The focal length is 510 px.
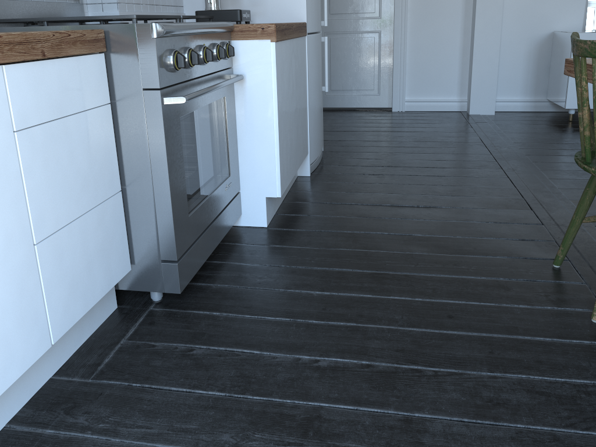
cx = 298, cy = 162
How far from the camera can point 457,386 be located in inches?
50.2

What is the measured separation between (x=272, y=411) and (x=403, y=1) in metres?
4.25

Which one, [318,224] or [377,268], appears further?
[318,224]

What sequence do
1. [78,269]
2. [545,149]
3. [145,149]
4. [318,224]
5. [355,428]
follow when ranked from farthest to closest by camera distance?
1. [545,149]
2. [318,224]
3. [145,149]
4. [78,269]
5. [355,428]

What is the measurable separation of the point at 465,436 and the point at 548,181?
6.60ft

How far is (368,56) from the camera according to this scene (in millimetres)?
5032

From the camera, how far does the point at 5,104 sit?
1.08 m

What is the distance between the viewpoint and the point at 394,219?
2344mm

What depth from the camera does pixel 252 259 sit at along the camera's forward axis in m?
1.99

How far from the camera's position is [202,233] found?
183 cm

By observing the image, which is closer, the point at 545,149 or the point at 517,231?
the point at 517,231

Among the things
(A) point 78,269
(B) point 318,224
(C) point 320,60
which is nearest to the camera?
(A) point 78,269

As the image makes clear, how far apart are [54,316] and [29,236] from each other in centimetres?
23

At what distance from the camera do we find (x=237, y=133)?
2198 millimetres

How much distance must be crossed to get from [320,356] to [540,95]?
4218mm

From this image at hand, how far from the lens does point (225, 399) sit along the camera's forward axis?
125 centimetres

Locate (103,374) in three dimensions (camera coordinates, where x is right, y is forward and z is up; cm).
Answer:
(-51, 135, -56)

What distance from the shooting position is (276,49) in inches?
82.7

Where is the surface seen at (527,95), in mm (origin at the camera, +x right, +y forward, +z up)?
(2158, 4817, 632)

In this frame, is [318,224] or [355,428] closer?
[355,428]

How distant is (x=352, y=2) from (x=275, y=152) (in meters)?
3.17

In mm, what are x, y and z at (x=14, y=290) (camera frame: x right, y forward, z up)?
(-616, 1112, -277)

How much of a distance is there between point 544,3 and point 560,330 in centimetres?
392
